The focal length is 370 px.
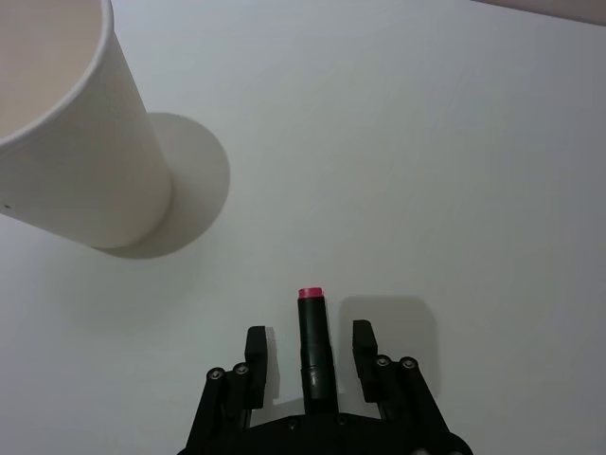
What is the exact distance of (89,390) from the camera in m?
0.187

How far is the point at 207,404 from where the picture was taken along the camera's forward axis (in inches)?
5.08

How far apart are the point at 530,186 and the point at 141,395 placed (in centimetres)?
25.9

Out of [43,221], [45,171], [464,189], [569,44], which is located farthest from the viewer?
[569,44]

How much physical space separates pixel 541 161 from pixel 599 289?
0.086m

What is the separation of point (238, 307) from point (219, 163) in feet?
0.288

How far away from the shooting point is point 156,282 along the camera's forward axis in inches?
8.09

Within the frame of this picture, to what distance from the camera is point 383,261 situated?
216 mm

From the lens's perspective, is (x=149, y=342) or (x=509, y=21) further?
(x=509, y=21)

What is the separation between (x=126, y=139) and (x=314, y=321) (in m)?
0.118

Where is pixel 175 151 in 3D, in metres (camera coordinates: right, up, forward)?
(-0.077, 0.047, 0.228)

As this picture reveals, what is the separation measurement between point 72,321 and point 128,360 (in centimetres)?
3.8

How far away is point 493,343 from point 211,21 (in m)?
0.281

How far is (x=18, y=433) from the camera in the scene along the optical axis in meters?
0.180

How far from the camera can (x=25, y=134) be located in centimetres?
9.7

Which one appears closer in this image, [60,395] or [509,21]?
[60,395]

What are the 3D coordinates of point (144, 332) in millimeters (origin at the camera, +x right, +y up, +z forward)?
(-83, -55, 197)

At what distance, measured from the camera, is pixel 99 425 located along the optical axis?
0.183 meters

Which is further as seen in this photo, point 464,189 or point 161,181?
point 464,189

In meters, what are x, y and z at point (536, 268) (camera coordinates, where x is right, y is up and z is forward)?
(0.140, -0.024, 0.220)

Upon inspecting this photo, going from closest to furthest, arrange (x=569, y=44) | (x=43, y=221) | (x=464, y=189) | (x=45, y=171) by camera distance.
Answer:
(x=45, y=171) < (x=43, y=221) < (x=464, y=189) < (x=569, y=44)

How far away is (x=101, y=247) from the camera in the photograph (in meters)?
0.209

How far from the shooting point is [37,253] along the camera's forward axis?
0.680 ft
